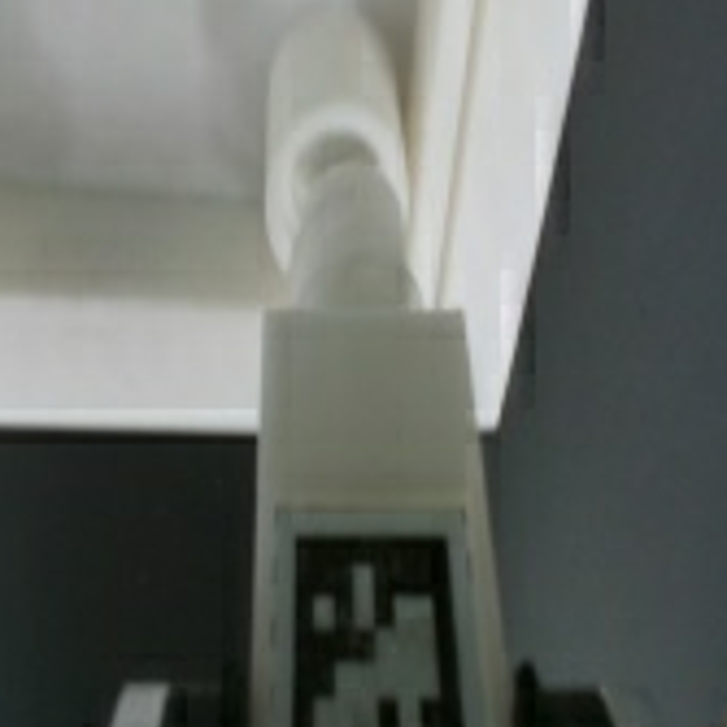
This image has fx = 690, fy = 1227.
So how far is pixel (411, 54) from pixel (546, 346)?
A: 8.0 cm B: 15.0 cm
Answer:
A: 8.0 cm
Give the depth of pixel (132, 254) relative to the camera.
A: 34.8 cm B: 17.3 cm
Answer:
B: 17.3 cm
Now determine: pixel (132, 50) or pixel (546, 346), which is farther from the camera?
A: pixel (132, 50) B: pixel (546, 346)
Answer:
B: pixel (546, 346)
